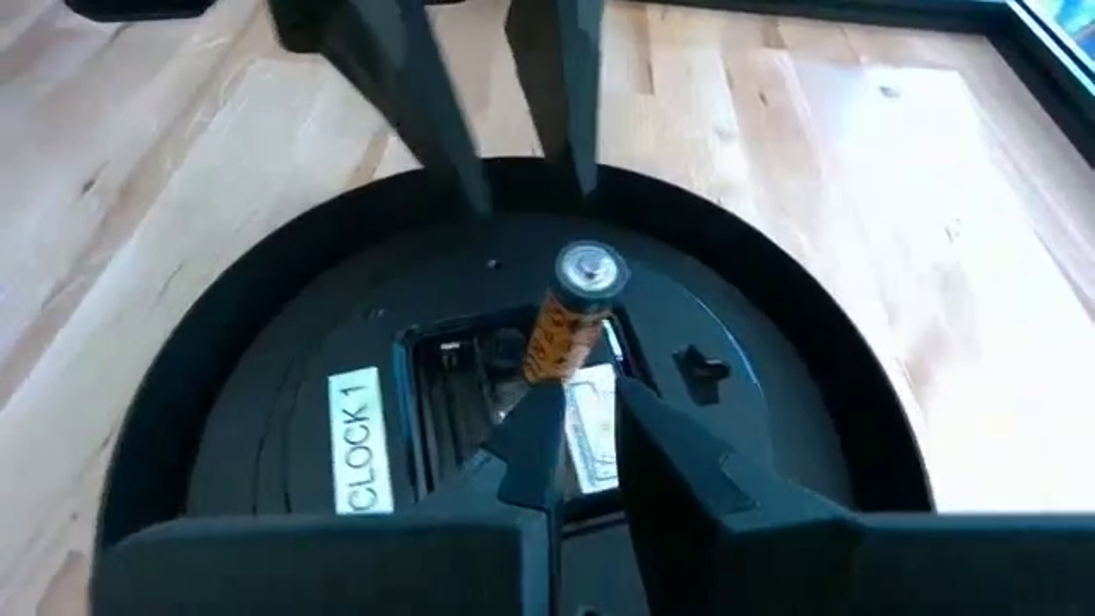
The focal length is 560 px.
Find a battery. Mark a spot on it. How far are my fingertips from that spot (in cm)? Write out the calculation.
Where the fingertips would meet: pixel (599, 405), depth ≈ 10.9 cm
Battery: pixel (591, 272), depth ≈ 10.8 cm
Ahead = object depth - fingertip depth = 10.8 - 10.9 = -0.1 cm
Right of the fingertips ≈ -0.2 cm
Down from the fingertips ≈ -2.6 cm
Total distance = sqrt(ahead^2 + right^2 + down^2) = sqrt((-0.1)^2 + (-0.2)^2 + (-2.6)^2) = 2.6 cm
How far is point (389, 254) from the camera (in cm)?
18.3
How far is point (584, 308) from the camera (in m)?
0.109
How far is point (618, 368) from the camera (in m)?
0.156
